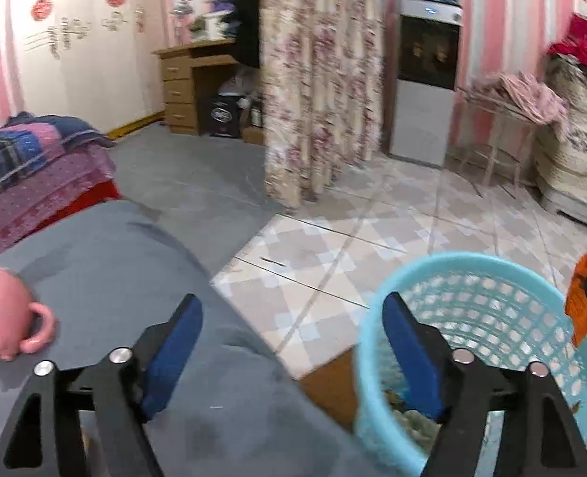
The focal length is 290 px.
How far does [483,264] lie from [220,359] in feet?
0.90

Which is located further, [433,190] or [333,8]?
[433,190]

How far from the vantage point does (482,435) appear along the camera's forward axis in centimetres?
4.4

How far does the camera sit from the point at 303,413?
17.5cm

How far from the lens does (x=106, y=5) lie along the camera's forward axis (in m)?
1.54

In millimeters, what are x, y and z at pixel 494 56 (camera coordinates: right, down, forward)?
(1304, -1143, 1257)

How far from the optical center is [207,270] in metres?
0.98

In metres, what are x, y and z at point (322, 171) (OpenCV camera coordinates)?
(0.125, -0.290, 1.231)

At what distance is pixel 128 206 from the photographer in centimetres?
36.0

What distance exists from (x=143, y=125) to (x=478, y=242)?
294.1 centimetres

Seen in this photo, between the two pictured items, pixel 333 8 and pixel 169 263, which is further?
pixel 333 8

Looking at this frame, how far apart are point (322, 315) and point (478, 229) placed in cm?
84.7

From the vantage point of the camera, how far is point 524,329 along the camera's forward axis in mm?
249

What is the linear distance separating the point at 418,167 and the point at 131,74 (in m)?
2.61

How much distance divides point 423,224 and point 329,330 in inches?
26.32

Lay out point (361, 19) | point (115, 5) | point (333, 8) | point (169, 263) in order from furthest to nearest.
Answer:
1. point (115, 5)
2. point (361, 19)
3. point (333, 8)
4. point (169, 263)

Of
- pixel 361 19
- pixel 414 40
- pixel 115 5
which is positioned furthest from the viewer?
pixel 115 5

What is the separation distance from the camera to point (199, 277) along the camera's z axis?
0.977 feet

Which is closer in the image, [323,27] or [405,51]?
[323,27]

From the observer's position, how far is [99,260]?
27.2cm

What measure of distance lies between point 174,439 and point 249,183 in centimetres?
138.7

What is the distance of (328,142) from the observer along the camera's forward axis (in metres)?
1.19

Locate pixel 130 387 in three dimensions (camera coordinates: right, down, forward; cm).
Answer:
(-4.5, 4.2, 6.4)
